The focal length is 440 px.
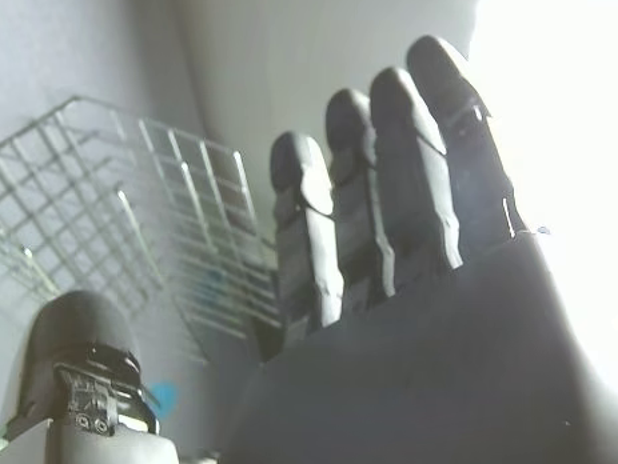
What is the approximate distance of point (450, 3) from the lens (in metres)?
0.37

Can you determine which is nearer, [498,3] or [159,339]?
[498,3]

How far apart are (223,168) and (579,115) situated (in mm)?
397

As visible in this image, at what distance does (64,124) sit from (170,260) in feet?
0.69

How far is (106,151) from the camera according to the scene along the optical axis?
42.8 centimetres

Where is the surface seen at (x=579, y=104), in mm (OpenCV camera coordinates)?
(247, -117, 377)

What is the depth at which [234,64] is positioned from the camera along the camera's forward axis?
0.47 m

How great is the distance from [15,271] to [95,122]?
14.2 centimetres

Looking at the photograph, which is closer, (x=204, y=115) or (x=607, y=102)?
(x=607, y=102)

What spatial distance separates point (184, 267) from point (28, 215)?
215 millimetres

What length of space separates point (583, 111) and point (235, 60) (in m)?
0.35

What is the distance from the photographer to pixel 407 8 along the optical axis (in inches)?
14.99

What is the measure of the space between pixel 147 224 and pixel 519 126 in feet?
1.32

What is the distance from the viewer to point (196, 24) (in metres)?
0.46

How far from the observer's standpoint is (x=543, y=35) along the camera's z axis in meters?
0.35

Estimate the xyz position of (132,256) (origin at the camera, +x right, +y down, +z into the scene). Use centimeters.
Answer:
(-18.8, 2.7, 50.1)

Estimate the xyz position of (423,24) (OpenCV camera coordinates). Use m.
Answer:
(0.102, -0.186, 0.384)

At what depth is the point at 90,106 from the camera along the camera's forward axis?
399 mm

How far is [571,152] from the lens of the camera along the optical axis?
1.340 feet

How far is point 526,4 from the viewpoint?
13.54 inches

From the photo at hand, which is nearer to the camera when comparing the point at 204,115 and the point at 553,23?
the point at 553,23
